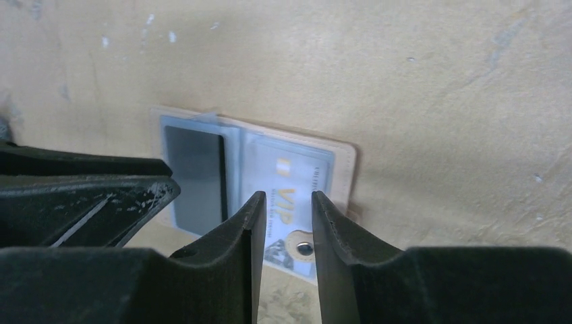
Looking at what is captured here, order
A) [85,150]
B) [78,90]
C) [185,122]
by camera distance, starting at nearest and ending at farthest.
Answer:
[185,122] < [78,90] < [85,150]

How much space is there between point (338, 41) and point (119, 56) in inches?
6.79

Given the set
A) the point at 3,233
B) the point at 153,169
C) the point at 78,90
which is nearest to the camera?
the point at 3,233

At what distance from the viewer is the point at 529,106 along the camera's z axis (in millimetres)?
124

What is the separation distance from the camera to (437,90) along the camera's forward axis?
0.450ft

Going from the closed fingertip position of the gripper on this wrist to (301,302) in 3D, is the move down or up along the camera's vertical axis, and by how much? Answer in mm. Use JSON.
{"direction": "down", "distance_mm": 89}

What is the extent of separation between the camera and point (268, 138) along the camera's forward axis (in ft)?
0.606

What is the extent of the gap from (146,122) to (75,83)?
8.8cm

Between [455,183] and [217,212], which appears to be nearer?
[455,183]

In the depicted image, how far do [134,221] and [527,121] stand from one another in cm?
19.7

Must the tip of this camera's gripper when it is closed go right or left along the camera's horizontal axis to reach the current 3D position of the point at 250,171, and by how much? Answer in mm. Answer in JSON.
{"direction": "left", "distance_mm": 26}

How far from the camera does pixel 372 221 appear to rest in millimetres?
174

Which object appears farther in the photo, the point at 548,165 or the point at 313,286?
the point at 313,286

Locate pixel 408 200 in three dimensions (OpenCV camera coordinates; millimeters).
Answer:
(64, 19, 161)

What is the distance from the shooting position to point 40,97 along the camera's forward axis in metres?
0.288

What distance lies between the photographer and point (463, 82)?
0.432ft

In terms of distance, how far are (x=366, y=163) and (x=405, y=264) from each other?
5.16 inches

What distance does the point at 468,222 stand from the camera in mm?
151

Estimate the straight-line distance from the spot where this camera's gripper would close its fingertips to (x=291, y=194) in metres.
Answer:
0.042

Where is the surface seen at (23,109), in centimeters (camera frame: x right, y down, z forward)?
(-28.5, -6.2, 30.8)

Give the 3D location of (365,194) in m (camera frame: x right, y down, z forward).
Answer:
(0.043, 0.016, 0.170)

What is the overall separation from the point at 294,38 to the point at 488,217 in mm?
137

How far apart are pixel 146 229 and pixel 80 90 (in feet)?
0.453

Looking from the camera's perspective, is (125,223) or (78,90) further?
(78,90)

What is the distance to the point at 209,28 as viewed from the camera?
0.179 m

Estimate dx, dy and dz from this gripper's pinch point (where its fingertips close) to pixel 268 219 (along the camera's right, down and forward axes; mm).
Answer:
(-14, 21, 55)

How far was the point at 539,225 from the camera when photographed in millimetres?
137
